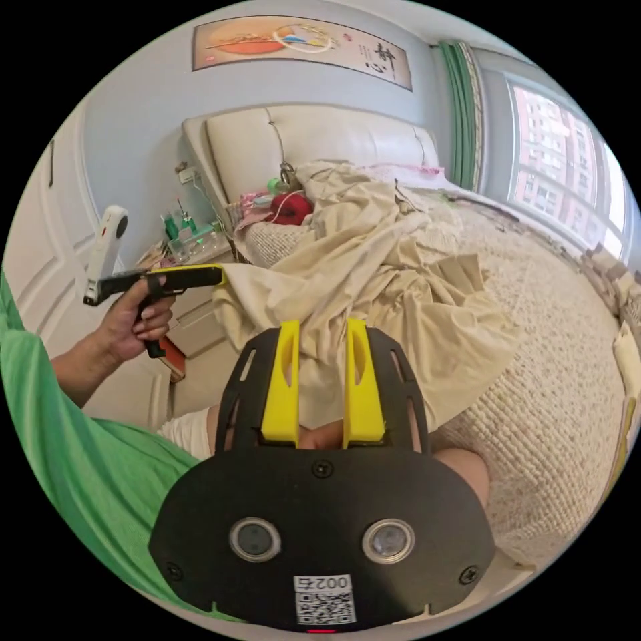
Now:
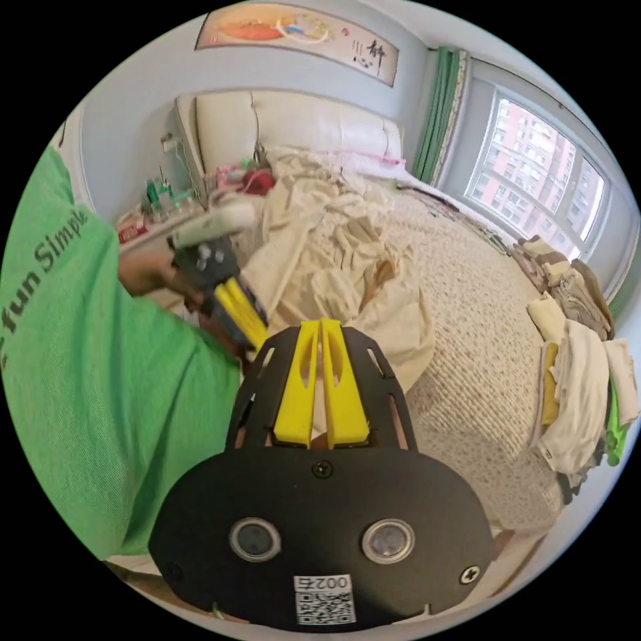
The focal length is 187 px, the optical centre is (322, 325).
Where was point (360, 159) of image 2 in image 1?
[399, 172]
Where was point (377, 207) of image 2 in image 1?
[448, 228]
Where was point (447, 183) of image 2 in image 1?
[489, 188]
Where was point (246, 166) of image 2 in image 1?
[273, 190]
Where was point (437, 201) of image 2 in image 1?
[494, 211]
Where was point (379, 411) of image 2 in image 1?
on the gripper
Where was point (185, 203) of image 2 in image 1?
[209, 239]
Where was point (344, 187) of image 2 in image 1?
[404, 204]
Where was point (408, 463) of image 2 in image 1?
on the gripper
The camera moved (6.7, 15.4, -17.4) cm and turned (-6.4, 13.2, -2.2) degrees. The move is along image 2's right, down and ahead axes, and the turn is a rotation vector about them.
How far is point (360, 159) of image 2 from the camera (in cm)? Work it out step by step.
Match in image 1: (399, 172)
Lens distortion: too large to triangulate
Estimated depth ~ 123.2 cm
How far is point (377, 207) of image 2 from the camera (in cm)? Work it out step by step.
Match in image 1: (448, 228)
Lens distortion: too large to triangulate
Estimated depth ~ 68.0 cm
